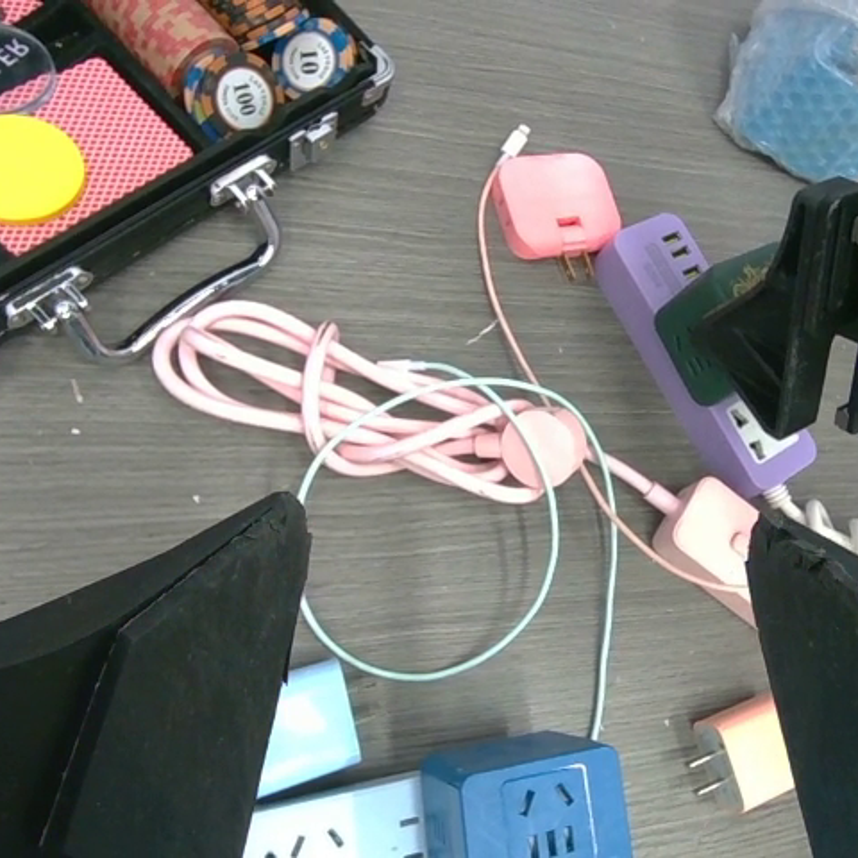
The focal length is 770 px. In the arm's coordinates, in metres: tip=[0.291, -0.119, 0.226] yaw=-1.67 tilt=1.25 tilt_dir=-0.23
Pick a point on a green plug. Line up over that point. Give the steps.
Green plug: pixel (687, 358)
Where the gripper would land: (366, 631)
Error right in the image ≈ 0.143 m
Error up in the image ≈ 0.135 m
Image right, in the arm's axes = (cos(yaw), sin(yaw)) = (cos(-1.67), sin(-1.67)) = (-0.099, -0.995)
Image up, in the arm's axes = (-sin(yaw), cos(yaw)) = (0.995, -0.099)
Move = error right × image right + error up × image up = 0.143 × (-0.099, -0.995) + 0.135 × (0.995, -0.099) = (0.120, -0.156) m
Goal = tip + move = (0.291, -0.119) + (0.120, -0.156) = (0.411, -0.275) m
Length of the move = √(0.120² + (-0.156)²) = 0.197 m
Lined up to begin with (within 0.02 m)? 0.197 ≥ 0.02, so no
